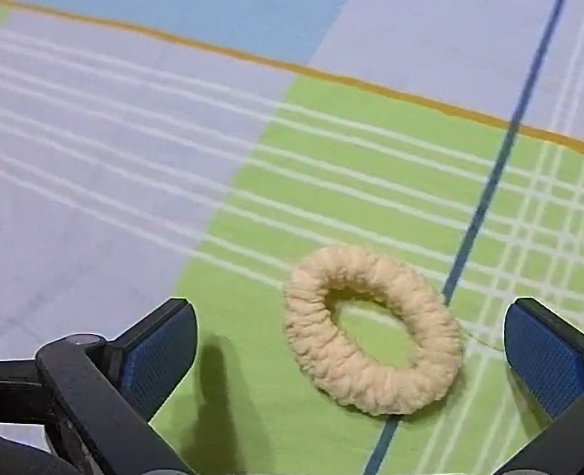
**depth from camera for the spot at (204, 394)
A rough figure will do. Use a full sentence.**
In this image, the depth of the spot at (204, 394) is roughly 7 inches.

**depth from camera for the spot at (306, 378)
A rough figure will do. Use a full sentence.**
In this image, the depth of the spot at (306, 378) is roughly 7 inches.

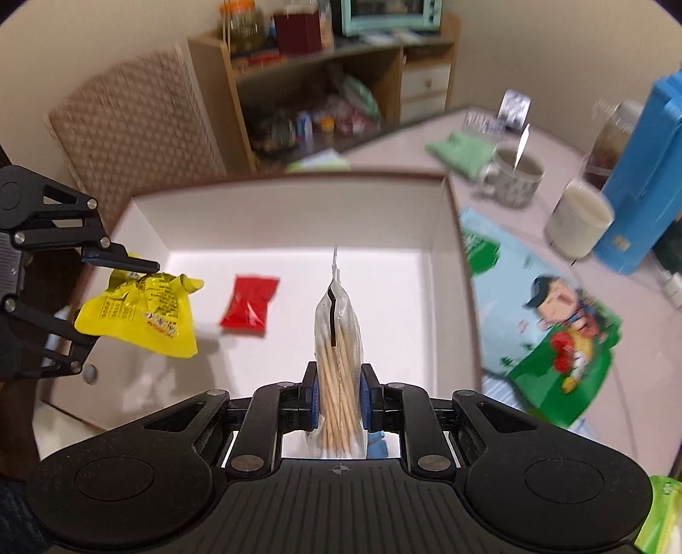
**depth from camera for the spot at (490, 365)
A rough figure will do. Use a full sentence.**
In this image, the depth of the spot at (490, 365) is roughly 11 inches.

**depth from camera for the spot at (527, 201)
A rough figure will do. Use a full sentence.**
In this image, the depth of the spot at (527, 201) is roughly 17 inches.

